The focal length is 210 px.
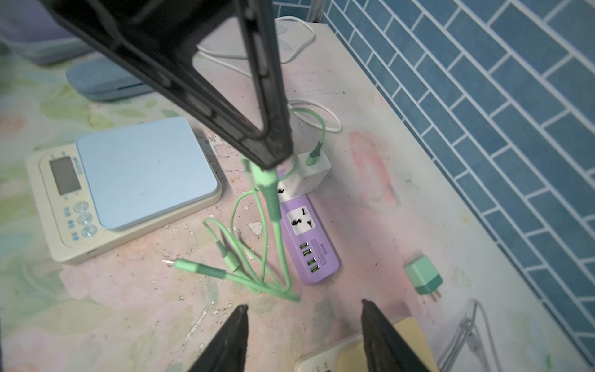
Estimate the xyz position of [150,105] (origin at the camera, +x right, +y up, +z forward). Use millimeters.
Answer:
(-244, 133, 339)

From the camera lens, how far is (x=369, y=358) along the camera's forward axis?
0.085 metres

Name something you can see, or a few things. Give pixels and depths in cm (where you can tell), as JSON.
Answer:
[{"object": "purple power strip", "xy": [309, 232], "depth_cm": 29.8}, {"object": "green cable", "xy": [272, 196]}, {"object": "white adapter", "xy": [310, 172], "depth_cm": 27.6}]

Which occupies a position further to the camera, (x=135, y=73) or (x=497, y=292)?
(x=497, y=292)

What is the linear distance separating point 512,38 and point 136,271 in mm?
669

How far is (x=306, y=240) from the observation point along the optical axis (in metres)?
0.291

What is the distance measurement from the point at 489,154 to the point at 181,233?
59.3cm

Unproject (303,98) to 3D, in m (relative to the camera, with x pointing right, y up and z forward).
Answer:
(0.007, 0.197, 0.469)

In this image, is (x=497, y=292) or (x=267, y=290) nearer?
(x=267, y=290)

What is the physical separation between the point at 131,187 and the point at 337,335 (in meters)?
0.310

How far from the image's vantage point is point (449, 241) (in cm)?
42.7

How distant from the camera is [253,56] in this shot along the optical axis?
0.243 feet

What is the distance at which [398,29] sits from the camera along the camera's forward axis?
0.510m

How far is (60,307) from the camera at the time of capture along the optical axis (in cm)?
20.9

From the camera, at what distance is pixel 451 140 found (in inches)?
19.39

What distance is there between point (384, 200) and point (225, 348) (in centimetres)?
40.0

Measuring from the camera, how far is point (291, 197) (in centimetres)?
32.1

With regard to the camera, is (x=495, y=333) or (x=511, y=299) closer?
(x=495, y=333)
